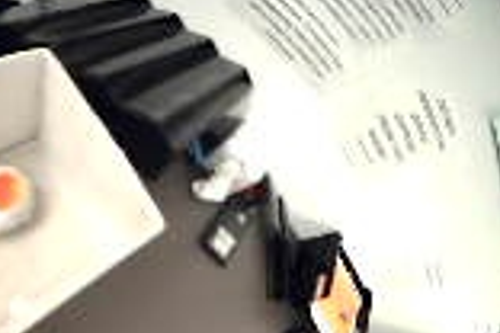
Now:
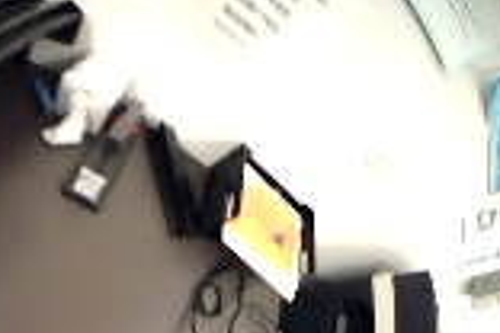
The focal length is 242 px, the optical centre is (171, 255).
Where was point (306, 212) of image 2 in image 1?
[366, 294]
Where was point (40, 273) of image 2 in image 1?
[173, 310]
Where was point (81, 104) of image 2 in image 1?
[234, 171]
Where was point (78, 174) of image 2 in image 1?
[215, 231]
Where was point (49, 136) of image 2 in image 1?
[197, 188]
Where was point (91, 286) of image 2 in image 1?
[207, 328]
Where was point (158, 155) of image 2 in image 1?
[273, 226]
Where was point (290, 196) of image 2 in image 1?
[358, 279]
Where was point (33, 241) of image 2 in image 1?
[173, 282]
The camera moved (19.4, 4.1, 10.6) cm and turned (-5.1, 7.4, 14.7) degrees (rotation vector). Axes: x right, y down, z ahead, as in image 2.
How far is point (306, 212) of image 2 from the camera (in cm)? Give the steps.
Match in image 1: (366, 294)
Lens distortion: too large to triangulate
Depth ≈ 73.4 cm
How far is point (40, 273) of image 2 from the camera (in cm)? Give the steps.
Match in image 1: (173, 310)
Lens distortion: too large to triangulate
Depth ≈ 38.9 cm
